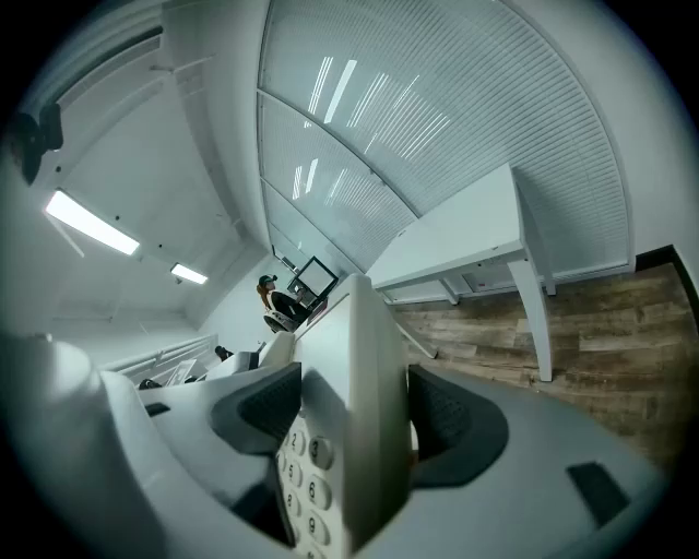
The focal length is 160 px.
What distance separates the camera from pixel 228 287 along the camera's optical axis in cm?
409.5

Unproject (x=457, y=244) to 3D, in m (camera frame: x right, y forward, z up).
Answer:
(0.304, 0.419, 0.101)

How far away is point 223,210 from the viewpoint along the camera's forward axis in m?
2.972

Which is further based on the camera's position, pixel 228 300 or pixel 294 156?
pixel 228 300

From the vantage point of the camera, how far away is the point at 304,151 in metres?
1.145

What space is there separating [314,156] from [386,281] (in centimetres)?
120.0

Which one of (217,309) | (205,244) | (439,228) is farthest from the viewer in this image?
(217,309)

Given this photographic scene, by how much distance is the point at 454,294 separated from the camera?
124.1 centimetres

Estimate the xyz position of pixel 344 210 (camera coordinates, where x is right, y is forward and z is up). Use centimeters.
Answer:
(-5.3, 142.0, 62.4)

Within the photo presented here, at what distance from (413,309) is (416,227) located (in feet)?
3.515

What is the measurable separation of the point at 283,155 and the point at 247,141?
648 mm

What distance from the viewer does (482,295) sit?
108.3cm

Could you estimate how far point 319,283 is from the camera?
2258mm

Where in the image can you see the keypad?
(300,459)

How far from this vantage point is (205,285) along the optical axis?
3.876 meters

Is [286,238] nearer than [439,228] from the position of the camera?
No

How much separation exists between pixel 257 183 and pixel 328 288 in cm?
182.2

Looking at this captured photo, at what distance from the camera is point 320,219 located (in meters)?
1.774
